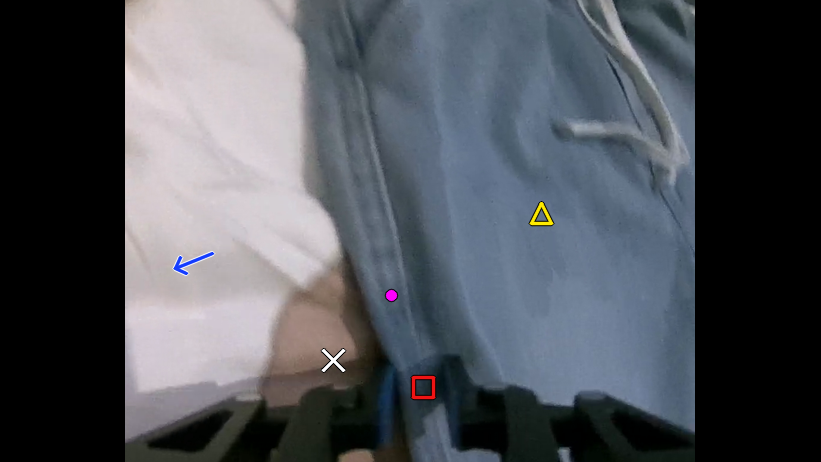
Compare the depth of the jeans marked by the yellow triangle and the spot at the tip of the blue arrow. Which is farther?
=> the jeans marked by the yellow triangle
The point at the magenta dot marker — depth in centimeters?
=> 14.8 cm
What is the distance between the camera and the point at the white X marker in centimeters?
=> 14.6 cm
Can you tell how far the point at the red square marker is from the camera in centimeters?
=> 14.3 cm
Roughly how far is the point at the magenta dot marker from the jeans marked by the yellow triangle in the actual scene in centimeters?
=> 9.3 cm
